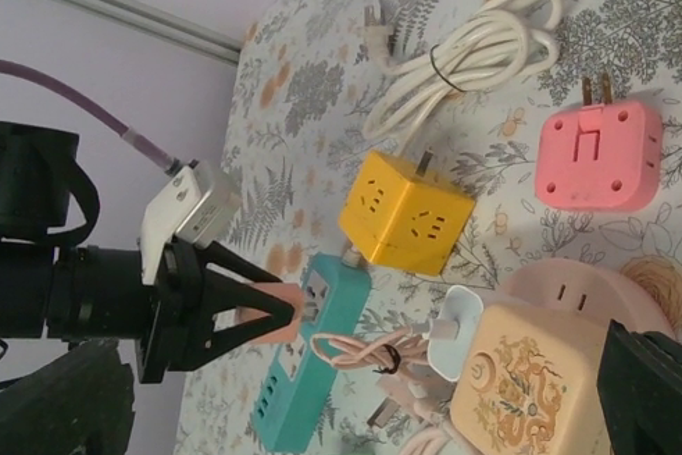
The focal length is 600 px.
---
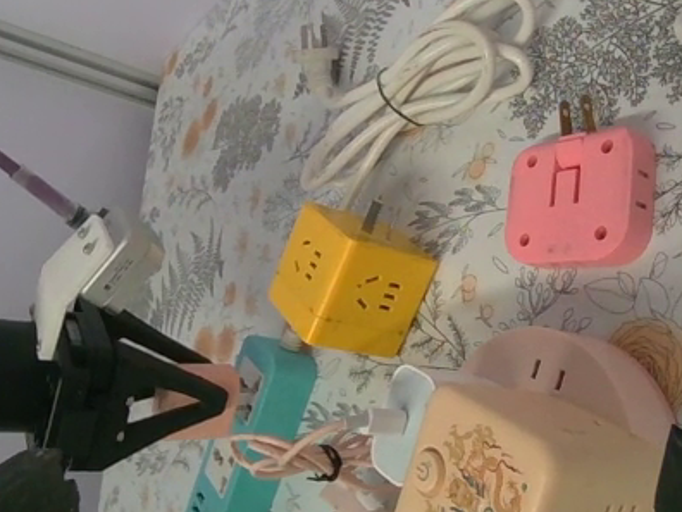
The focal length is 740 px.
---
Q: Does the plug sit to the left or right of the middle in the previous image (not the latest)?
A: right
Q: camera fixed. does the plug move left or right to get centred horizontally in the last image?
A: left
